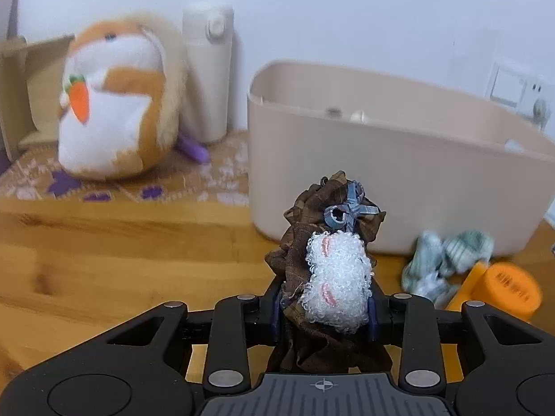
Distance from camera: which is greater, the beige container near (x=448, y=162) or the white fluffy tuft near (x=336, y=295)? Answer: The beige container is further away.
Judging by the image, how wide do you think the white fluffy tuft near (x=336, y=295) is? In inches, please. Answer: About 0.8 inches, judging by the image.
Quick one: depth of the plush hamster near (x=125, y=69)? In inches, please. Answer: 10.1 inches.
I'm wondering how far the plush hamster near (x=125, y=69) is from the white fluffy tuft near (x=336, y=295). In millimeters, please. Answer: Roughly 286 millimeters in a straight line.
